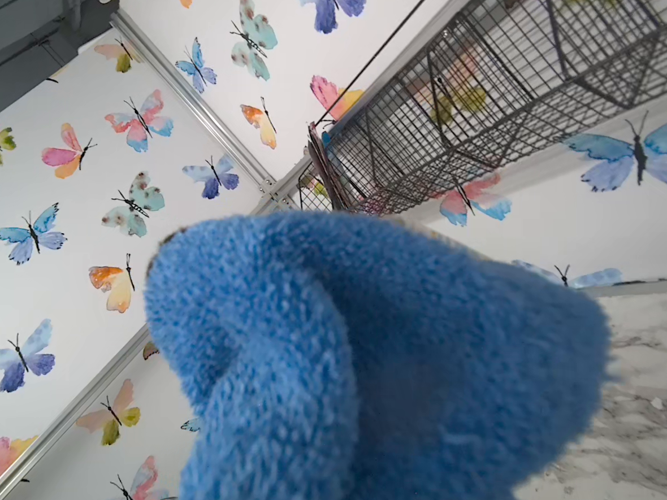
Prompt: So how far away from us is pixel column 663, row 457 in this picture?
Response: It's about 0.393m away.

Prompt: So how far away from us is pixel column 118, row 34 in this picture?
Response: It's about 0.837m away.

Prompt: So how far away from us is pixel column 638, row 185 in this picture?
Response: It's about 0.502m away.

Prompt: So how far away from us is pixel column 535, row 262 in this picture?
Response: It's about 0.664m away.

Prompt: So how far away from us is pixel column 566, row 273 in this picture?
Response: It's about 0.639m away.

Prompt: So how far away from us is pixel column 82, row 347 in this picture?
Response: It's about 0.706m away.

